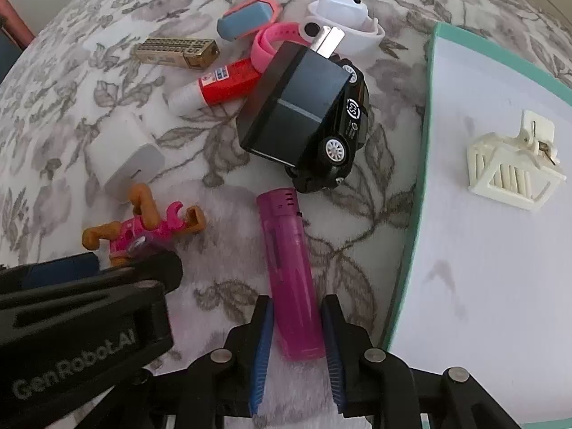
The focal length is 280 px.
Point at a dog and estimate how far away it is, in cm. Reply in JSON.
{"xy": [141, 229], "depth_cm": 11.8}
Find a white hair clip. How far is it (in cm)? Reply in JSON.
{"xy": [515, 165], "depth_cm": 10.0}
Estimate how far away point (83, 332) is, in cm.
4.3
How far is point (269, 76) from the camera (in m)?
0.109
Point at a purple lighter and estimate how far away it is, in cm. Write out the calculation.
Pixel: (290, 265)
Opposite edges: (277, 189), (304, 361)
Size in the image = √((304 - 277)² + (361 - 189)²) = 174 px
True size ≈ 8.1 cm
Distance from the camera = focal length · true size / size in the image = 280 · 8.1 / 174 = 13.0 cm
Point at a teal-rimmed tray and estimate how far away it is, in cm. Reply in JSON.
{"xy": [420, 208], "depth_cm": 10.3}
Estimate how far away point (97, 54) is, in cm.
20.4
